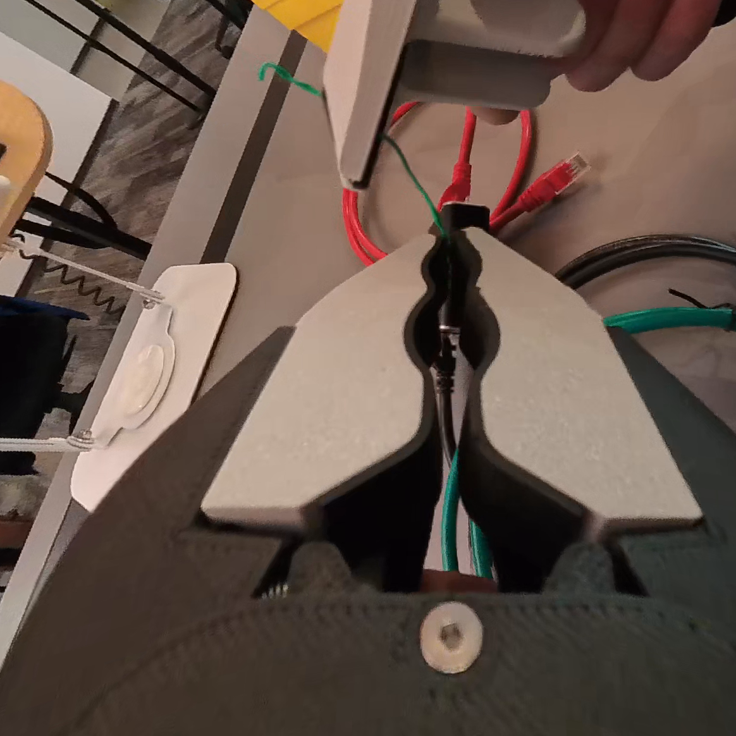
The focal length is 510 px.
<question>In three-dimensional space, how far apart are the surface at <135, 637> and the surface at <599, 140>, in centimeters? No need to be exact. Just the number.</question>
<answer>26</answer>
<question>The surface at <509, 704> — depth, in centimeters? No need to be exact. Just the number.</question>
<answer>5</answer>
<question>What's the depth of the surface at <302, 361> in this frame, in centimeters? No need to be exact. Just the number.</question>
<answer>9</answer>
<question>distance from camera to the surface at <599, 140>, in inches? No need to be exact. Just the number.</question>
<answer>9</answer>
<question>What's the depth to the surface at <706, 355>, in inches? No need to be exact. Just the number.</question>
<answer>7</answer>
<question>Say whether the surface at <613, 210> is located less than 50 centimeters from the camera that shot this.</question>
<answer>yes</answer>
